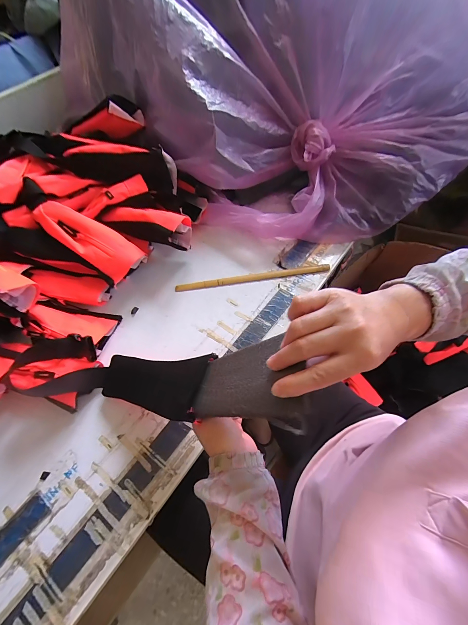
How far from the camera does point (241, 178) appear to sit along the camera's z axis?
2.122 feet

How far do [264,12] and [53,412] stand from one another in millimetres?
919

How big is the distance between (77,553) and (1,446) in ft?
0.735

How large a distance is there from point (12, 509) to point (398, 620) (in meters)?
0.512

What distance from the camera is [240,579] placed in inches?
8.93

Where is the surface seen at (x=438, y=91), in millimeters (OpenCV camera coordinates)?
(427, -452, 581)

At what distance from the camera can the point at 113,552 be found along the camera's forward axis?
346 mm

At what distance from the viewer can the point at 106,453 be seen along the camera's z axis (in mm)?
418

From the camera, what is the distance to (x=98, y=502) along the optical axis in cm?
38.0

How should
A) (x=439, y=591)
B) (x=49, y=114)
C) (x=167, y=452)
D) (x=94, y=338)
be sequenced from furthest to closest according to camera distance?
(x=49, y=114), (x=94, y=338), (x=167, y=452), (x=439, y=591)

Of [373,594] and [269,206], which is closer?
[373,594]

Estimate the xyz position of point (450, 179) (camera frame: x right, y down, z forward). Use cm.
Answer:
(48.4, -29.1, 60.7)

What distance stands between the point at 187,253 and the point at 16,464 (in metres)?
0.501

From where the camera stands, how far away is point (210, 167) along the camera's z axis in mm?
636

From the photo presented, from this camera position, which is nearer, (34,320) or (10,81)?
(34,320)

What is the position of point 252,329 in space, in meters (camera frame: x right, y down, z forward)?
(0.037, 0.039, 0.522)

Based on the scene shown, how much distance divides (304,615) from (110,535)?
280 mm

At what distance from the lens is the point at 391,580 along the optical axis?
0.164 meters

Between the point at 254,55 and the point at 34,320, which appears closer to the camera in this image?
the point at 34,320

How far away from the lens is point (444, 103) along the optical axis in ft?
1.956

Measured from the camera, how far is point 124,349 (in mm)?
519

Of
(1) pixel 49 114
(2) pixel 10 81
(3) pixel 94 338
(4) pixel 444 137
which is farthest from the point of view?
(2) pixel 10 81

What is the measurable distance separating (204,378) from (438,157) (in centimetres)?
65.4
